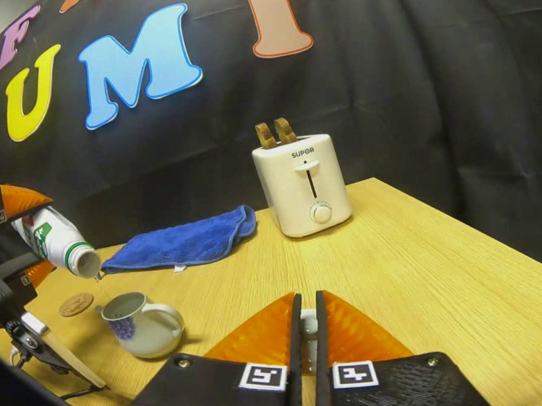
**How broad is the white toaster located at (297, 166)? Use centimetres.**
~12.8 centimetres

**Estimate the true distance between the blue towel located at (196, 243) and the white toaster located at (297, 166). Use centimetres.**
~24.5 centimetres

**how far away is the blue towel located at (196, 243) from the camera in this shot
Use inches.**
~17.3 inches

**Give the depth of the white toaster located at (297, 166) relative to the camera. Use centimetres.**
~39.5 centimetres

